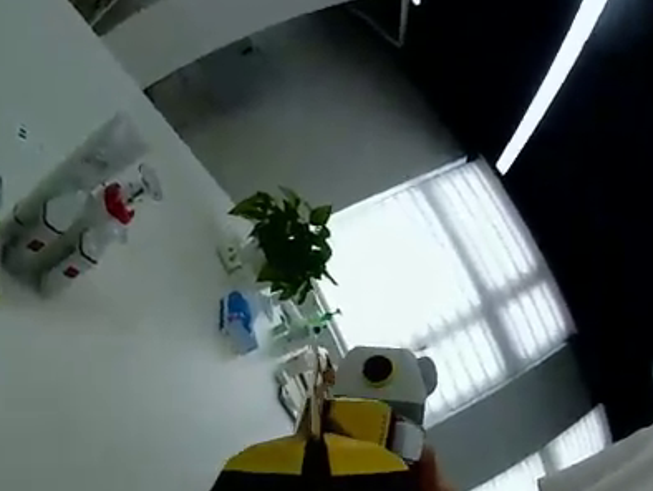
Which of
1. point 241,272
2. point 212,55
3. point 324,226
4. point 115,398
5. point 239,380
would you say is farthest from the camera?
point 212,55

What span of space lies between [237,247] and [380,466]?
1.047m

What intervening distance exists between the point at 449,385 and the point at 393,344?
1.754ft

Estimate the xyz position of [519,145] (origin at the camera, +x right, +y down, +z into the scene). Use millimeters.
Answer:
(1288, -692, 2026)

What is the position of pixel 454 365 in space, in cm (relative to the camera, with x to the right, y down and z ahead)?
(94.9, 86.0, 233.5)

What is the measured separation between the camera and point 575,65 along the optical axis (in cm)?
123.0

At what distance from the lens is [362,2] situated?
3081mm

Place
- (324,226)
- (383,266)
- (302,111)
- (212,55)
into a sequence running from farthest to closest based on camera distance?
(212,55)
(302,111)
(383,266)
(324,226)

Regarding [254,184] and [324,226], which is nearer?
[324,226]

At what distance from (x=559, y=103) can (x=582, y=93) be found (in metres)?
0.236

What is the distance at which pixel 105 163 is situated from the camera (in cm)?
26.0

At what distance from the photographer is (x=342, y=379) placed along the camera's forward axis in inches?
9.98

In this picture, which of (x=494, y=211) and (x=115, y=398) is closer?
(x=115, y=398)

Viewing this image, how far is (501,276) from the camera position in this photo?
249.6 centimetres

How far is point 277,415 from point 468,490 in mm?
2243

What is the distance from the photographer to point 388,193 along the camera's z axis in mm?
2692

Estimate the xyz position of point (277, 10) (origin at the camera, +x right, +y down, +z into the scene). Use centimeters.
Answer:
(-36.8, -190.5, 235.0)

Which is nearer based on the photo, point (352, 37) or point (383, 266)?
point (383, 266)

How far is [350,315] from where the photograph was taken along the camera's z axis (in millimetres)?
2480

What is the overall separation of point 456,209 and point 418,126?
0.795 m

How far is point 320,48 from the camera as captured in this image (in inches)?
123.41

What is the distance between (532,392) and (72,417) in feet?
9.581

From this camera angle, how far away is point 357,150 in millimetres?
2798
